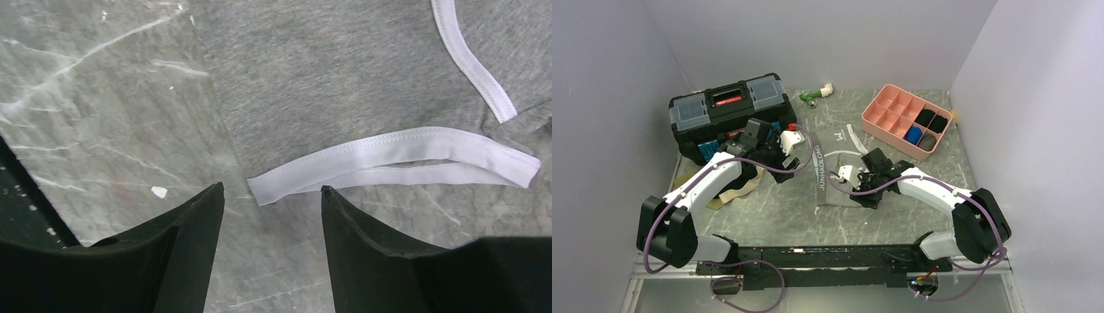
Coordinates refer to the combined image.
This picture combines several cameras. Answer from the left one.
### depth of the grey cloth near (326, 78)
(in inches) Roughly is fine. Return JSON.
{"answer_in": 6}

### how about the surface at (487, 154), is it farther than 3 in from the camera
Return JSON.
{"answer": true}

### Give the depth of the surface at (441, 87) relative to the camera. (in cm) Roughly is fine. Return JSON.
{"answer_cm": 16}

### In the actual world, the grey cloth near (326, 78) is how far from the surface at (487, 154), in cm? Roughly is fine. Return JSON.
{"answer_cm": 12}

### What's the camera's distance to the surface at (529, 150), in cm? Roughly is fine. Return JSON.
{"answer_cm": 18}

